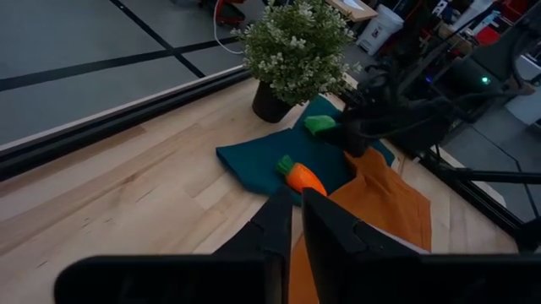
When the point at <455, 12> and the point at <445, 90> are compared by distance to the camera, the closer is the point at <445, 90>.
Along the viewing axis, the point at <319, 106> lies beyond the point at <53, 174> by 0.349m.
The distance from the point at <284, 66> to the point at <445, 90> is 0.241m.
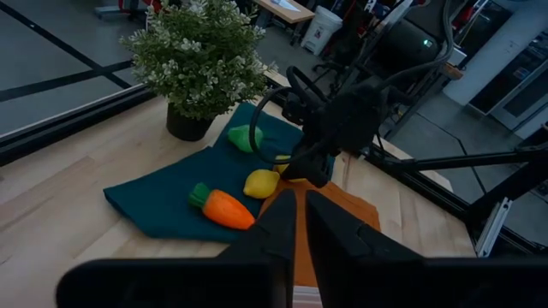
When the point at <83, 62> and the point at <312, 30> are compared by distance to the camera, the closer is the point at <83, 62>.
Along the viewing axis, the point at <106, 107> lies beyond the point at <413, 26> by 0.090m.
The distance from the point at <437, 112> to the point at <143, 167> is 5.250m.
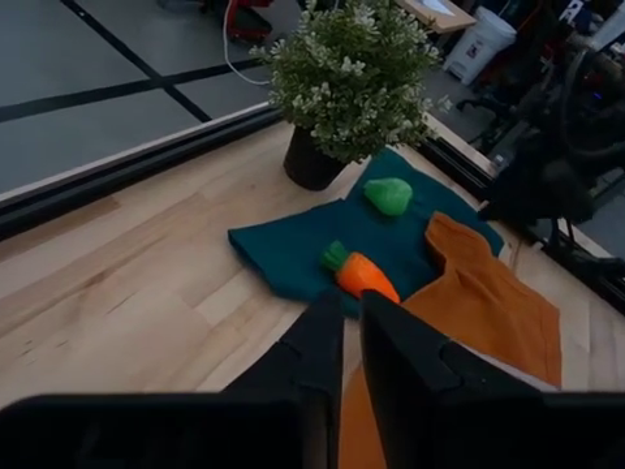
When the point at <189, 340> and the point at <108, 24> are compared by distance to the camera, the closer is the point at <189, 340>.
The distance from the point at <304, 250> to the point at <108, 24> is 2.496m.
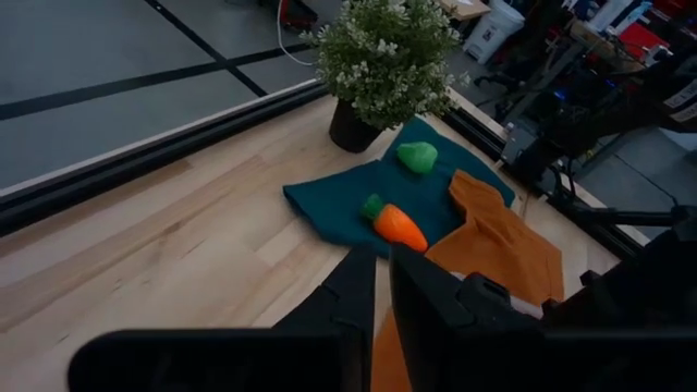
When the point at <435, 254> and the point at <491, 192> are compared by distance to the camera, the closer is the point at <435, 254>.
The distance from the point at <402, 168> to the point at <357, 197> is 0.122m.
